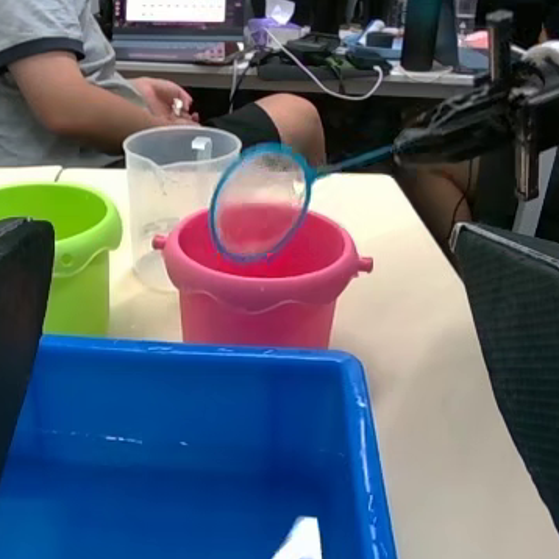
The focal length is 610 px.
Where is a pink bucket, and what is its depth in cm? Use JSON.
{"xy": [278, 300], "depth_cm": 33.1}
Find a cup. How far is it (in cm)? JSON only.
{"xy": [195, 164], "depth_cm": 45.1}
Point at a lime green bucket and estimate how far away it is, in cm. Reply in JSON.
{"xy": [77, 284], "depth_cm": 37.5}
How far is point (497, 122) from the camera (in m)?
0.36
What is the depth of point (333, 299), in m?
0.34
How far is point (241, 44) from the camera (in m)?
1.49
